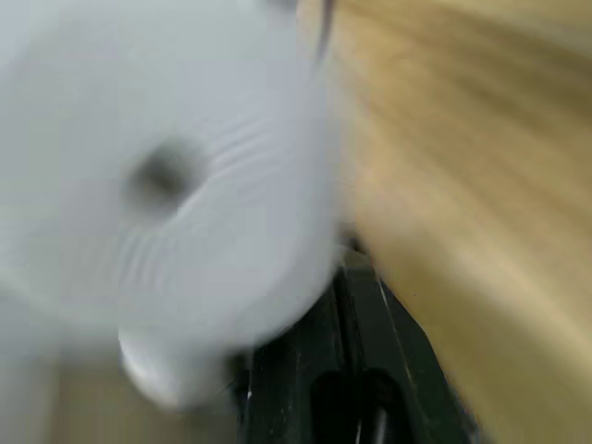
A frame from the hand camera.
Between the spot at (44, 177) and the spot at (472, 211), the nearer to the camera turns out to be the spot at (44, 177).
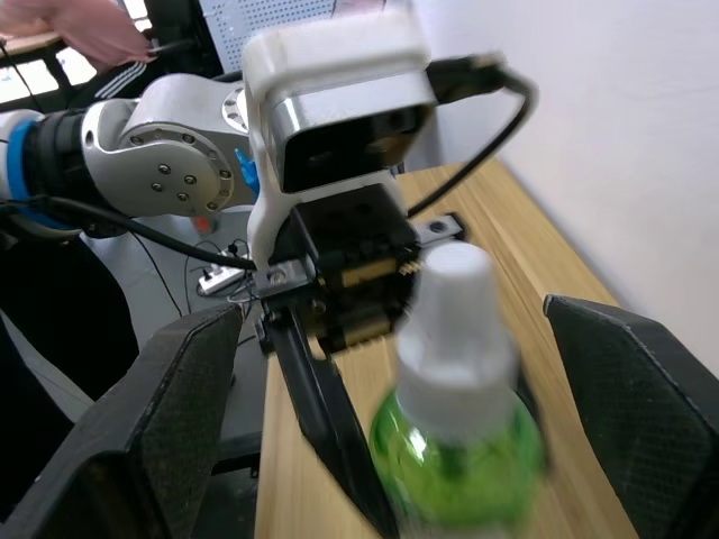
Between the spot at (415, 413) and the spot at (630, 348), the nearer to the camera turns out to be the spot at (630, 348).
